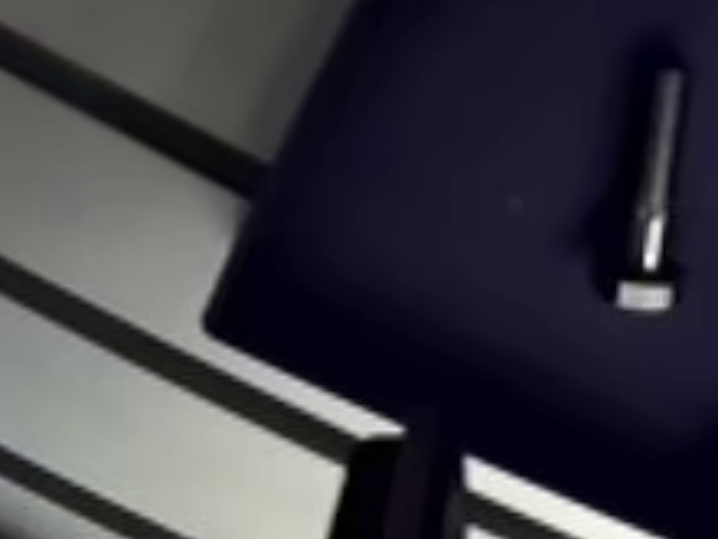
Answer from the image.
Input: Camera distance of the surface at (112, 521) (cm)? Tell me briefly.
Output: The estimated depth of the surface at (112, 521) from the camera is 30.7cm.
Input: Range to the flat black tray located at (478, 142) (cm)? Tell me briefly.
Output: The flat black tray located at (478, 142) appears at a camera distance of 24.1cm.
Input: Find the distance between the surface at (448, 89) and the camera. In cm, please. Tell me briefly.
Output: The camera sees the surface at (448, 89) at a depth of 23.7cm.
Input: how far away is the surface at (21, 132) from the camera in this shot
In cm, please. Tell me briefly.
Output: Seen from the camera, the surface at (21, 132) lies at a depth of 25.7cm.
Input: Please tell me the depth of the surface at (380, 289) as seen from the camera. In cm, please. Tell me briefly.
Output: The range from the camera to the surface at (380, 289) is 25.9cm.
